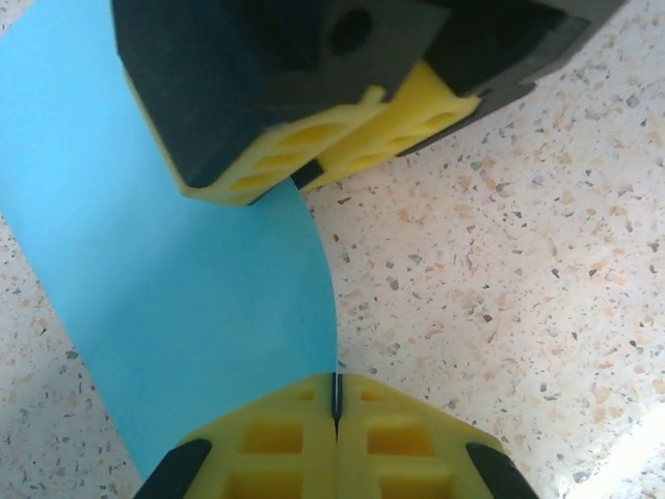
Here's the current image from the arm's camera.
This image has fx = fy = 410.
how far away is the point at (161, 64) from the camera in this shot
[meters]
The camera is 0.068 meters from the point at (161, 64).
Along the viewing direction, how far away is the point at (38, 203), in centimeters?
Around 15.2 centimeters.
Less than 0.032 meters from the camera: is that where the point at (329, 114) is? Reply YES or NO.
NO
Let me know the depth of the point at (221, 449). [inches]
Somewhere near 2.4 inches.
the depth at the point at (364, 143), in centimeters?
Roughly 9.0 centimeters from the viewpoint.
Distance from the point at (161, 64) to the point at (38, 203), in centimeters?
Around 11.8 centimeters.
